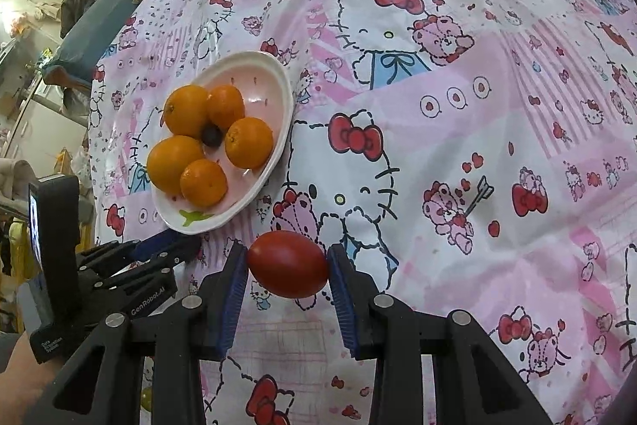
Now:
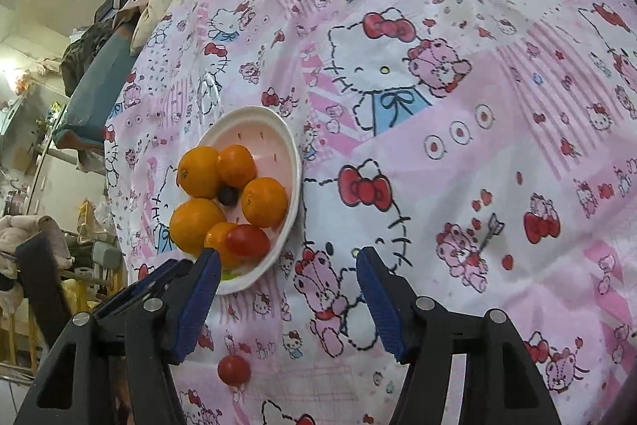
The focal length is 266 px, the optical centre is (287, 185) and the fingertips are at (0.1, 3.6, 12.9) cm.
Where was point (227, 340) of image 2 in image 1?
[191, 286]
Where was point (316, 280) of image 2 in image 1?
[294, 224]
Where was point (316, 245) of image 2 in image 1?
[299, 186]
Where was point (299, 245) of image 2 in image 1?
[280, 186]
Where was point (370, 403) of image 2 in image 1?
[341, 365]
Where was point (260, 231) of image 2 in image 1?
[240, 172]
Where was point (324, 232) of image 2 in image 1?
[309, 173]
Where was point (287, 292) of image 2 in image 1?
[262, 235]
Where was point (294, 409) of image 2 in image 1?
[255, 368]
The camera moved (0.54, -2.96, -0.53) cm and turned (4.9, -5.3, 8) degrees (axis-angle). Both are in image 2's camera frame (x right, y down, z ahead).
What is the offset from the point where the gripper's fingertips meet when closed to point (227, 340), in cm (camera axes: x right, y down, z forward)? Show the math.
In image 1: (191, 286)
Lens distortion: too large to triangulate
Estimated depth: about 22.9 cm
Right of the camera: about -6.1 cm
Down from the camera: about 15.5 cm
From the fingertips = (right, down, depth) - fingertips = (-6.1, 15.5, 22.9) - (0.1, 3.6, 12.9) = (-6.2, 11.9, 10.0) cm
If I closed now, would that point be between the fingertips? no
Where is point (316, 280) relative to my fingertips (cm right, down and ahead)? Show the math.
In image 1: (294, 224)
Lens distortion: too large to triangulate
Estimated depth: about 19.0 cm
Right of the camera: about 2.1 cm
Down from the camera: about 7.1 cm
From the fingertips = (right, down, depth) - fingertips = (2.1, 7.1, 19.0) - (0.1, 3.6, 12.9) = (2.0, 3.5, 6.1) cm
If I closed now, would that point be between the fingertips? no
